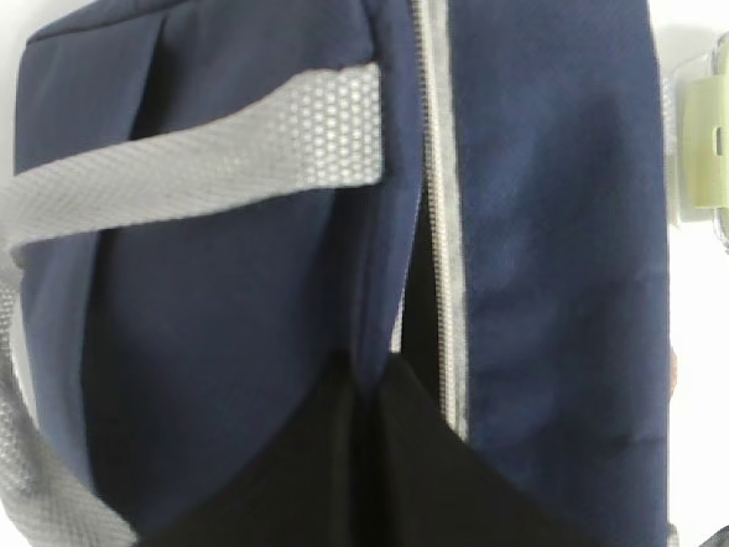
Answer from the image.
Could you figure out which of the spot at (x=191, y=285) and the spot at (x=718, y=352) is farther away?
spot at (x=718, y=352)
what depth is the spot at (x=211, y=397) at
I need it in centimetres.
13.6
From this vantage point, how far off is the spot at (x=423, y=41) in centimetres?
10.1
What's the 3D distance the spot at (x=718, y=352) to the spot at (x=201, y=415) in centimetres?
45.1
